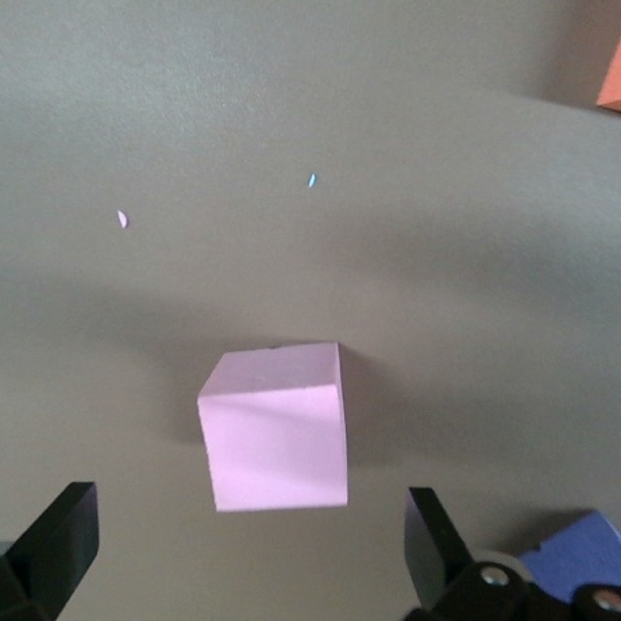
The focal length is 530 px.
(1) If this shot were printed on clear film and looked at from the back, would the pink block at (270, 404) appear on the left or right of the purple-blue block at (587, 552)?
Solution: Right
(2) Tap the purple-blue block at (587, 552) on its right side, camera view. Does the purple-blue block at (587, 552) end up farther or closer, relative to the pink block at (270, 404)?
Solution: Closer
